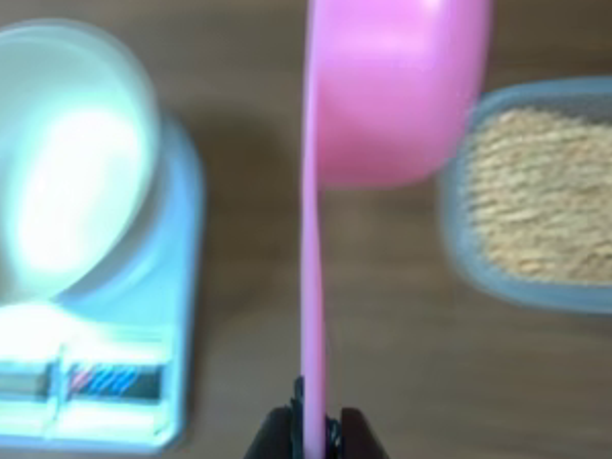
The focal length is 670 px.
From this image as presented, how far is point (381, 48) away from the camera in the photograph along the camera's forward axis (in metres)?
0.107

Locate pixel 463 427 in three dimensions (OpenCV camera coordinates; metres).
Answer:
(0.090, 0.111, 0.378)

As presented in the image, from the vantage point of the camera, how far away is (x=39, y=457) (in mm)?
422

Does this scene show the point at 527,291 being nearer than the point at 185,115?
Yes

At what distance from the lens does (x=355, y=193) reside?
0.428 metres

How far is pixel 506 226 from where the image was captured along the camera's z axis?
1.100 feet

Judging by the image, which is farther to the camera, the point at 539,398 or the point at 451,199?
the point at 539,398

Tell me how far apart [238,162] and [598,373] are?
0.257 meters

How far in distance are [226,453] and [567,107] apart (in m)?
0.278

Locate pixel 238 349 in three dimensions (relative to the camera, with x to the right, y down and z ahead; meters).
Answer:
(-0.041, 0.074, 0.416)

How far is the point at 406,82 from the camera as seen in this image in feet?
0.356

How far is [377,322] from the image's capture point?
40.3 cm

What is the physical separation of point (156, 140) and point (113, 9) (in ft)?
0.680

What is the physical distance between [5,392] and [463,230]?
0.973ft

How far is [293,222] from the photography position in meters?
0.430

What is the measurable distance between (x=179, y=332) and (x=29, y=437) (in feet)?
0.395

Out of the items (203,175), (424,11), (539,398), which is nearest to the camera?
(424,11)

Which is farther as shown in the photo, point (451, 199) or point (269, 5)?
point (269, 5)

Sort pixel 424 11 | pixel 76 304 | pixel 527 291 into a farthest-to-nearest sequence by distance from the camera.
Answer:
pixel 76 304 → pixel 527 291 → pixel 424 11

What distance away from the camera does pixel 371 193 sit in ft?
1.398

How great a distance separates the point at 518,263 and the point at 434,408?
0.350 feet

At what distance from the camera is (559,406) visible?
371 millimetres

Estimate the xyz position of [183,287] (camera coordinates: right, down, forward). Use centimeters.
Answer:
(-7.5, 3.5, 41.2)
